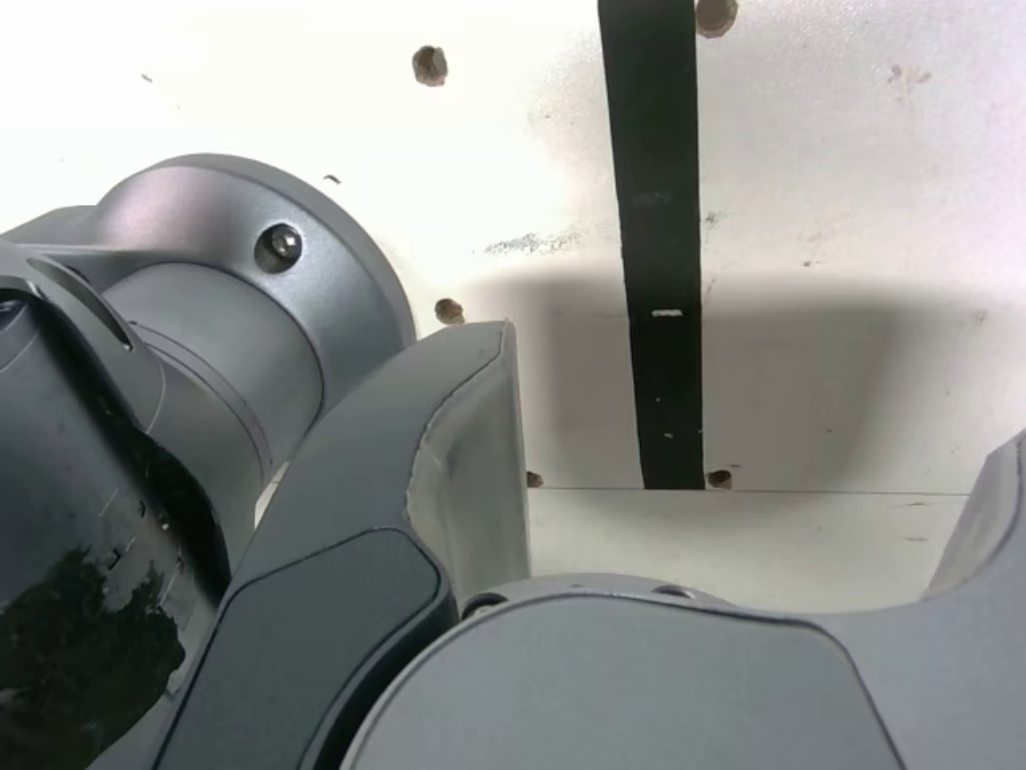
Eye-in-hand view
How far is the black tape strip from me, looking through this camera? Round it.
0.14 metres
